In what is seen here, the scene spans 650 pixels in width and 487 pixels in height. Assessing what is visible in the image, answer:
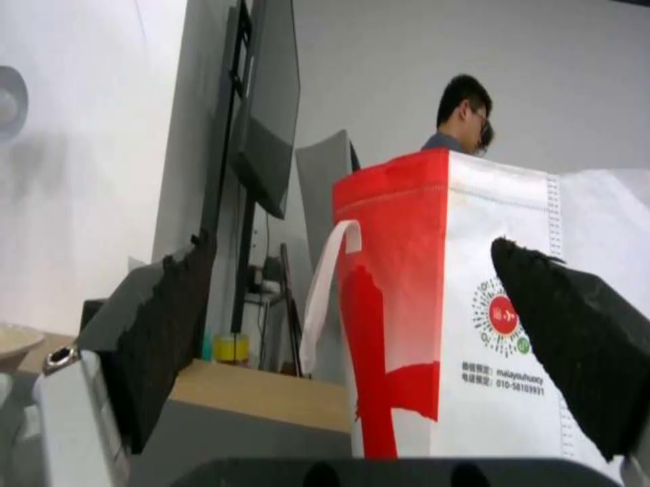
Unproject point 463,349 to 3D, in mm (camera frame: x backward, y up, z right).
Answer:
(-214, -51, 90)

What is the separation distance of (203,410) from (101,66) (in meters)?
0.763

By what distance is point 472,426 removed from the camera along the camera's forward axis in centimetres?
21.0

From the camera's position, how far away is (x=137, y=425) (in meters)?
0.079

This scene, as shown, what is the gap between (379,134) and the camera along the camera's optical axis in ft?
10.000

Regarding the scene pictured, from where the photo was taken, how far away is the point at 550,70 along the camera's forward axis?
2975mm

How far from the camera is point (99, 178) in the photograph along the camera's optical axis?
862 millimetres

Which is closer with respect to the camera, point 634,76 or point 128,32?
point 128,32

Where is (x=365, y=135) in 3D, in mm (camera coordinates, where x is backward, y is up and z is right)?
(-3057, 759, 380)

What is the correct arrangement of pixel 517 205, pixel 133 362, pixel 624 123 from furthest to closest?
pixel 624 123 → pixel 517 205 → pixel 133 362

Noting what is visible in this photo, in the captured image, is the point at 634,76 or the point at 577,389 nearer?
the point at 577,389

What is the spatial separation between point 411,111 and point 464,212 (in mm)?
3051

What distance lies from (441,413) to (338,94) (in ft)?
10.199

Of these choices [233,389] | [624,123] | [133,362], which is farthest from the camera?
[624,123]

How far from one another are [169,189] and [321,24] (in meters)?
2.712

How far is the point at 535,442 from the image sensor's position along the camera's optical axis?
0.689ft

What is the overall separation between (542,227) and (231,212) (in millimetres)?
1199

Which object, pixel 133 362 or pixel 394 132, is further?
pixel 394 132

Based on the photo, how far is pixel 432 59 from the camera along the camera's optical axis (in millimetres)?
3064

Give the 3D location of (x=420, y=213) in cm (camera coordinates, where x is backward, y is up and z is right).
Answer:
(-22.0, 1.6, 6.4)

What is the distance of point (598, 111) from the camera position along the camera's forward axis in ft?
9.563

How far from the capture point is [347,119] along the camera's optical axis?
3.078 meters

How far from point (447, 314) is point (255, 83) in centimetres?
74.1
